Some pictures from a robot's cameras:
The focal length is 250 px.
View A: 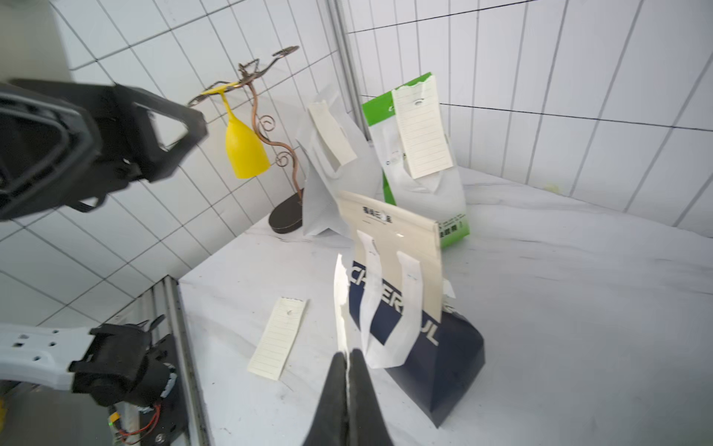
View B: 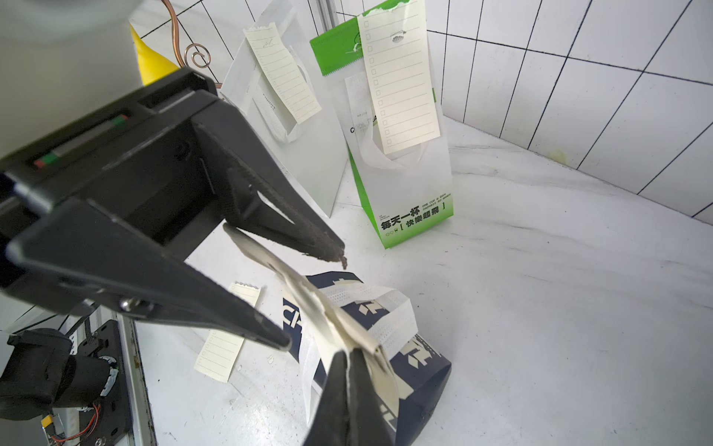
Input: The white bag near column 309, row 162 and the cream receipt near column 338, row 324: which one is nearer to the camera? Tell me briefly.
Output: That would be the cream receipt.
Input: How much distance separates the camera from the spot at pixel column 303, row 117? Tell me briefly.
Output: Depth: 384 mm.
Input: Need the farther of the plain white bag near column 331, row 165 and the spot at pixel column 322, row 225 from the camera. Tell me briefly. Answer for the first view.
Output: My answer is the spot at pixel column 322, row 225.
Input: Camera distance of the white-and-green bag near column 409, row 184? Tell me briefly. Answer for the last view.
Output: Depth: 330 mm.
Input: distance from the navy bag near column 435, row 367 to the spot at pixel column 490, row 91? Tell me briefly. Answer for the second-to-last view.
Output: approx 495 mm
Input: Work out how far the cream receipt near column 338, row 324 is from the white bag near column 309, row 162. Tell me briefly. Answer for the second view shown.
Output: Just about 335 mm.
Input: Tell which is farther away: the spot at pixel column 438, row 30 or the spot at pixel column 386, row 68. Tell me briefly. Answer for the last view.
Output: The spot at pixel column 438, row 30, by depth.
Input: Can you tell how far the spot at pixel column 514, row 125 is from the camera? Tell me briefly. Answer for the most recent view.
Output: It's about 434 mm away.
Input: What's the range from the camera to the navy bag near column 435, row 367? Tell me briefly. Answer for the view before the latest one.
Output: It's about 228 mm away.
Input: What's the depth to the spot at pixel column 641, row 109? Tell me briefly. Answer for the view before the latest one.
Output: Maybe 348 mm.
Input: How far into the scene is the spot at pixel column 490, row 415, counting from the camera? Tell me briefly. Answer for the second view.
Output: I'd estimate 269 mm.
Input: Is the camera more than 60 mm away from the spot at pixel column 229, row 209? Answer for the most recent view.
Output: yes
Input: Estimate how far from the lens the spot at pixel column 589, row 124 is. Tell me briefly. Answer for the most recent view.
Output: About 350 mm from the camera.
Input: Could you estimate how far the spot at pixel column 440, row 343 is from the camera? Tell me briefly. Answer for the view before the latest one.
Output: Depth: 223 mm.
